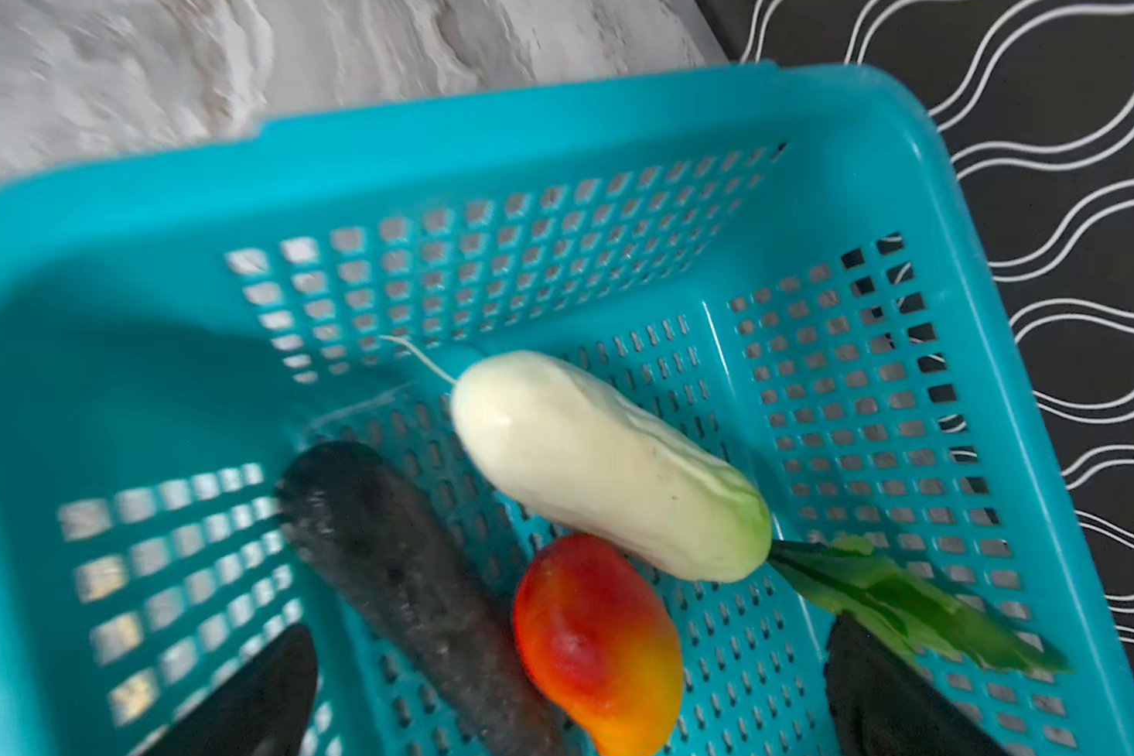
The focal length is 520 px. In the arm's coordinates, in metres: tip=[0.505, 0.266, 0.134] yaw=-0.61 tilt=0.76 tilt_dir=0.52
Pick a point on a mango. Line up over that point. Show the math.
Mango: pixel (600, 647)
Where the gripper would land: (471, 572)
Offset right in the picture ≈ 0.037 m
Offset up in the picture ≈ -0.020 m
Picture right, in the arm's axes = (cos(yaw), sin(yaw)) = (cos(-0.61), sin(-0.61)) = (0.820, -0.573)
Picture up, in the arm's axes = (-sin(yaw), cos(yaw)) = (0.573, 0.820)
Move = offset right * picture right + offset up * picture up = 0.037 * (0.820, -0.573) + (-0.020) * (0.573, 0.820) = (0.019, -0.038) m
Goal = tip + move = (0.505, 0.266) + (0.019, -0.038) = (0.524, 0.228) m
Distance to move = sqrt(0.019^2 + (-0.038)^2) = 0.042 m
Lined up to begin with (within 0.02 m)? 0.042 >= 0.02, so no
